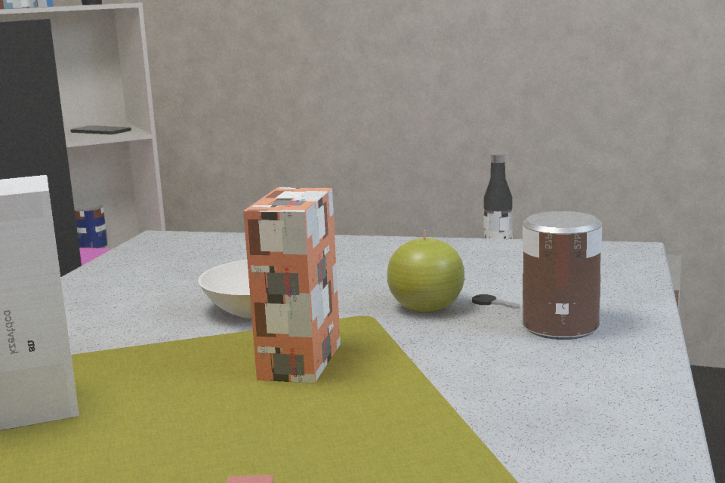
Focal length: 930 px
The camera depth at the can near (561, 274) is 860mm.
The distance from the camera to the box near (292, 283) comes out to 786mm.
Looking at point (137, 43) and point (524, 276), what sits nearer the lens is point (524, 276).
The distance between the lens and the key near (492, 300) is 987mm.
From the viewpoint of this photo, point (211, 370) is 846mm away.
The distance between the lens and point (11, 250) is 714mm.
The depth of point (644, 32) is 2800mm.
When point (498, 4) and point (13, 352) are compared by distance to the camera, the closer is point (13, 352).
